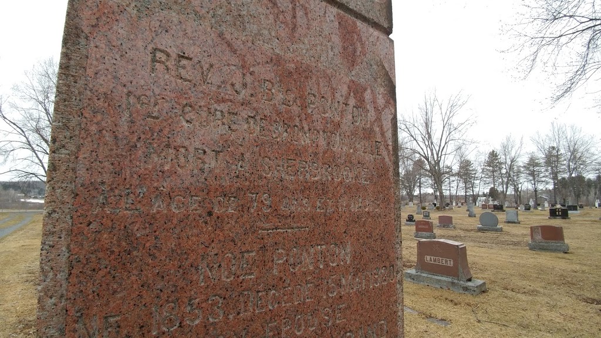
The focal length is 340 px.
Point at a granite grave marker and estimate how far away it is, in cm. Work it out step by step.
Position in the image: (444, 267)
Endpoints: (417, 254), (485, 286)
Apparent span = √((485 - 417)² + (286 - 254)²) = 75 px
Real span ≈ 108.3 cm
Depth = focal length · real span / apparent span = 340 · 108.3 / 75 = 491.0 cm
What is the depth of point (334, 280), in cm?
205.1
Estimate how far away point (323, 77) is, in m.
2.134
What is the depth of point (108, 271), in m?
1.622
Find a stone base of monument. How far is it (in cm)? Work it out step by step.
Position in the image: (446, 283)
Endpoints: (404, 274), (485, 289)
Apparent span = √((485 - 404)² + (289 - 274)²) = 82 px
Real span ≈ 114.6 cm
Depth = focal length · real span / apparent span = 340 · 114.6 / 82 = 475.2 cm
